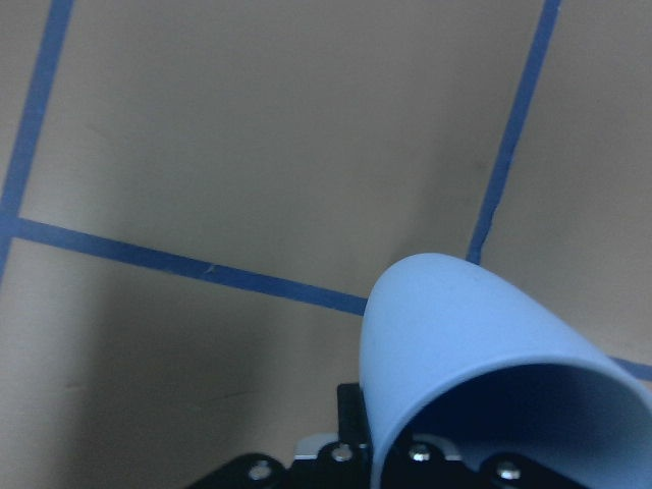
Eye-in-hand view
- the spot at pixel (331, 174) z-depth: 25.2 centimeters
- more remote of the spot at pixel (29, 61) and the spot at pixel (539, 106): The spot at pixel (539, 106)
- the spot at pixel (193, 41) z distance from camera: 23.4 centimeters
- range to the spot at pixel (337, 290): 25.9 centimeters
- est. distance the spot at pixel (29, 61) to the spot at pixel (61, 161): 4.9 centimeters
